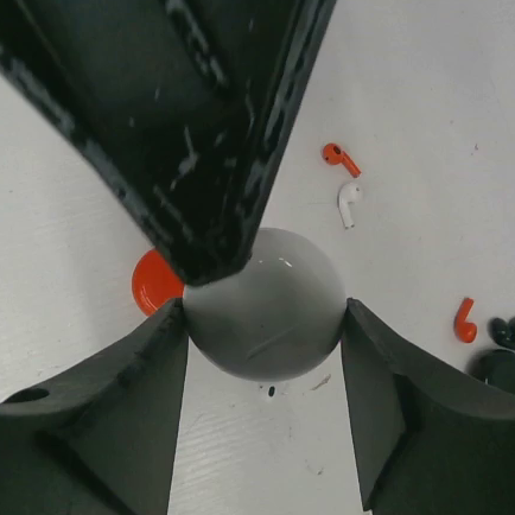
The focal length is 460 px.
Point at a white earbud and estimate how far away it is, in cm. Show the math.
Location: (347, 201)
Opposite edges: (350, 182), (350, 228)
Apparent span = 228 - 182 = 46 px
Real span ≈ 3.3 cm
Distance from the camera = focal length · real span / apparent span = 460 · 3.3 / 46 = 33.0 cm
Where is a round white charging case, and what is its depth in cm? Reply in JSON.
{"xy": [267, 310], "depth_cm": 13.0}
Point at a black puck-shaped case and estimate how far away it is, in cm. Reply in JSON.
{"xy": [501, 376], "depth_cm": 31.7}
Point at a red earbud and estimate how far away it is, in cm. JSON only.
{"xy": [338, 156], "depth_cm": 32.3}
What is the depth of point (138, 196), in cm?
7.6
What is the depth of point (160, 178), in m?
0.07
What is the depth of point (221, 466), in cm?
28.5
